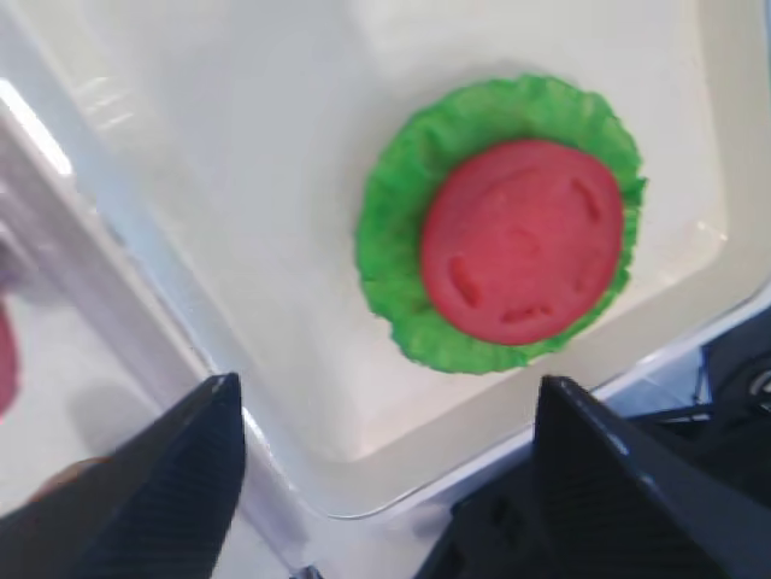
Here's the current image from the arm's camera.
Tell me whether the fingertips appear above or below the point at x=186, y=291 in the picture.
below
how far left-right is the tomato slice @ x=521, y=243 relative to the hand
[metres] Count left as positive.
-0.048
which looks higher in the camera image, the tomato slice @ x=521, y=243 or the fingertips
the tomato slice @ x=521, y=243
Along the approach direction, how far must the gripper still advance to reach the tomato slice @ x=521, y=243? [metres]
0.096
